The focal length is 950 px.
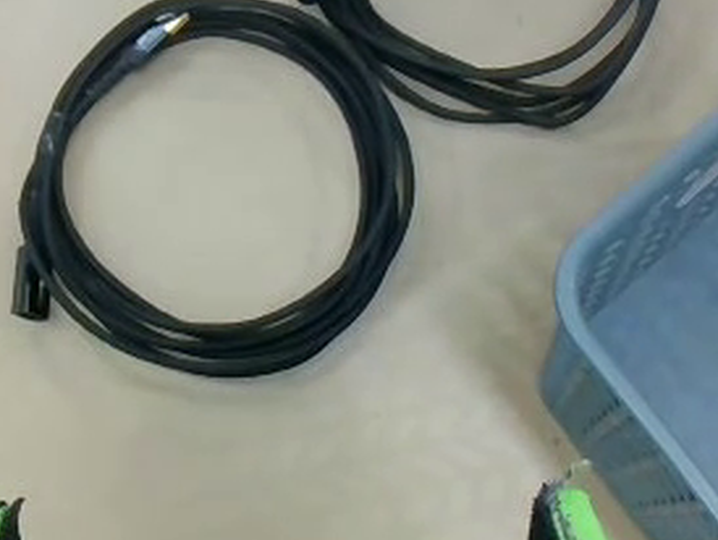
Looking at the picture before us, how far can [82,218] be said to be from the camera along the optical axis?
1.310 feet

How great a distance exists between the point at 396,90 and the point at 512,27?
0.062 m

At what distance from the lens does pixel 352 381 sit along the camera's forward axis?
37.5 centimetres

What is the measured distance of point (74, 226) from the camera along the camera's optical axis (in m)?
0.398

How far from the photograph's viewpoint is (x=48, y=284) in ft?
1.253

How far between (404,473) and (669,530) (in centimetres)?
10.7

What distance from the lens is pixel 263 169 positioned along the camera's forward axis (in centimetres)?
40.2

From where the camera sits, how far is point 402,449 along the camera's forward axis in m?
0.367

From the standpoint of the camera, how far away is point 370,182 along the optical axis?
388 millimetres

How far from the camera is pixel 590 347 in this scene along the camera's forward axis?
25.0cm

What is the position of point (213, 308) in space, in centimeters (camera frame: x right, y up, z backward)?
(-5.9, -1.6, -38.5)

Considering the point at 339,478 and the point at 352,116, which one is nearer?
the point at 339,478

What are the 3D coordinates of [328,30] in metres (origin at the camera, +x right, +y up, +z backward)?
(-0.012, 0.104, -0.402)

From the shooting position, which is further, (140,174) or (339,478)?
(140,174)

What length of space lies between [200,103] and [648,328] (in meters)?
0.215

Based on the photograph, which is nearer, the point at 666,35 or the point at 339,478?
the point at 339,478

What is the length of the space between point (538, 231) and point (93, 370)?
0.193 meters

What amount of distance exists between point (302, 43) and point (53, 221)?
132 mm

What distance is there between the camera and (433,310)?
1.253 ft

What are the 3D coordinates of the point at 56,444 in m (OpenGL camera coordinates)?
(-0.123, -0.072, -0.372)

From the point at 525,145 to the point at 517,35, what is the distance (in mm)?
54
